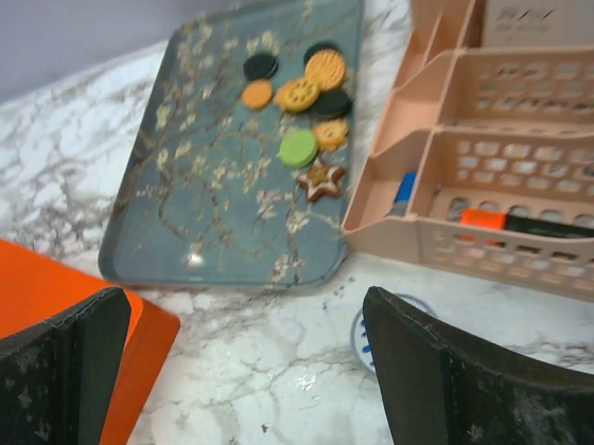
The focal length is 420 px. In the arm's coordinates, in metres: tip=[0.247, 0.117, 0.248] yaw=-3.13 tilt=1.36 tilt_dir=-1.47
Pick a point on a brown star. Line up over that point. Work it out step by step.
Brown star: at (321, 178)
Going straight down, the gripper lands at: (365, 387)
Offset right in the picture: about -0.015 m
Offset up in the picture: about 0.207 m
Picture right, in the arm's axes = (cos(yaw), sin(yaw)) = (cos(-3.13), sin(-3.13)) = (-1.000, -0.012)
Picture up, in the arm's axes = (-sin(yaw), cos(yaw)) = (0.012, -1.000)
Move = offset right * picture right + offset up * picture up = -0.015 * (-1.000, -0.012) + 0.207 * (0.012, -1.000) = (0.017, -0.207) m
New position = tip + move = (0.247, 0.117) + (0.017, -0.207) = (0.264, -0.090) m
Distance to move = sqrt(0.017^2 + (-0.207)^2) = 0.208 m
Lined up before the move (within 0.02 m)? 0.208 >= 0.02, so no
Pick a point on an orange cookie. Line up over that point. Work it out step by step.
Orange cookie: at (258, 93)
Going straight down, the gripper lands at: (365, 387)
Offset right in the picture: about -0.085 m
Offset up in the picture: about 0.362 m
Picture right, in the arm's axes = (cos(yaw), sin(yaw)) = (cos(-3.13), sin(-3.13)) = (-1.000, -0.012)
Picture up, in the arm's axes = (-sin(yaw), cos(yaw)) = (0.012, -1.000)
Move = offset right * picture right + offset up * picture up = -0.085 * (-1.000, -0.012) + 0.362 * (0.012, -1.000) = (0.089, -0.361) m
New position = tip + move = (0.247, 0.117) + (0.089, -0.361) = (0.336, -0.244) m
Distance to move = sqrt(0.089^2 + (-0.361)^2) = 0.372 m
Lined up before the move (within 0.02 m)? 0.372 >= 0.02, so no
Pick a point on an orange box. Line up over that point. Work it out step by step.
Orange box: at (5, 288)
Going straight down, the gripper lands at: (365, 387)
Offset right in the picture: about -0.385 m
Offset up in the picture: about 0.126 m
Picture right, in the arm's axes = (cos(yaw), sin(yaw)) = (cos(-3.13), sin(-3.13)) = (-1.000, -0.012)
Picture up, in the arm's axes = (-sin(yaw), cos(yaw)) = (0.012, -1.000)
Move = offset right * picture right + offset up * picture up = -0.385 * (-1.000, -0.012) + 0.126 * (0.012, -1.000) = (0.387, -0.121) m
New position = tip + move = (0.247, 0.117) + (0.387, -0.121) = (0.634, -0.004) m
Distance to move = sqrt(0.387^2 + (-0.121)^2) = 0.405 m
Lined up before the move (within 0.02 m)? 0.405 >= 0.02, so no
